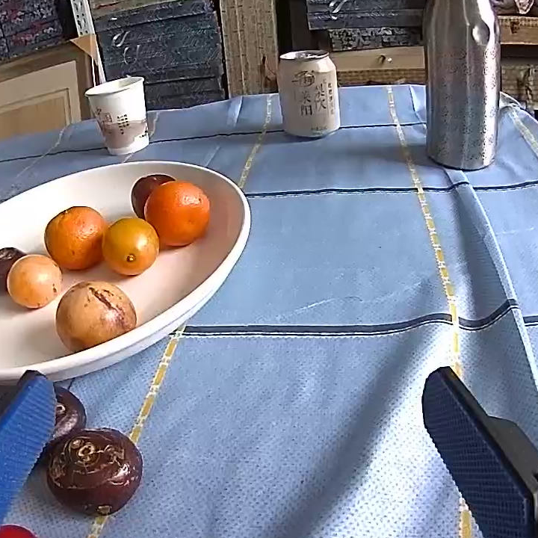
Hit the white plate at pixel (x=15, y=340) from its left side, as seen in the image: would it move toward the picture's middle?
yes

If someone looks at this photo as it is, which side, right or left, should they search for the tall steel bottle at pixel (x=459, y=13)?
right

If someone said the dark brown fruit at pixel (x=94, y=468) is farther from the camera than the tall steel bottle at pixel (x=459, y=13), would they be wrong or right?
wrong

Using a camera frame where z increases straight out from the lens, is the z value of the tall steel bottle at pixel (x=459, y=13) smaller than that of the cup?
yes

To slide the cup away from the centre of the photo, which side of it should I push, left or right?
right

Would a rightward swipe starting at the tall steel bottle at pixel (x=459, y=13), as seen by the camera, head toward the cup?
no

